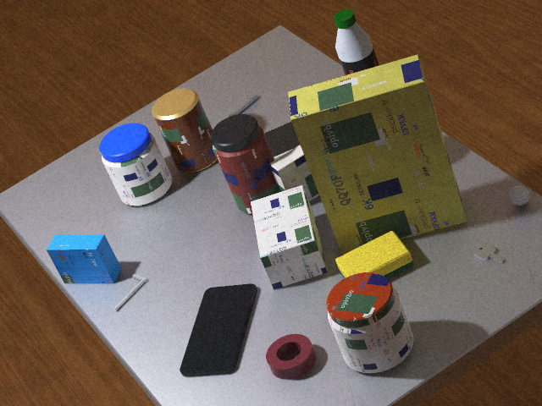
what depth is the hex key seen at [131, 292] at
Round it. -> 2.1 m.
depth of the can seen at [185, 129]
Round it. -> 2.2 m.
Looking at this photo, what's the depth of the ball seen at [519, 195]? Round it. -> 1.9 m.
In this photo, does the jar seen at [135, 164] lie less than 4 m from the point the shot was taken from? (Y/N) -> Y.
depth of the point at [363, 215]
Round it. -> 1.9 m.
what is distance of the point at [382, 94] to the camera
Round it. -> 1.8 m.
Taking depth into account, what's the distance between the jar seen at [135, 164] and the hex key seen at [131, 292]? Round it. -> 0.2 m.
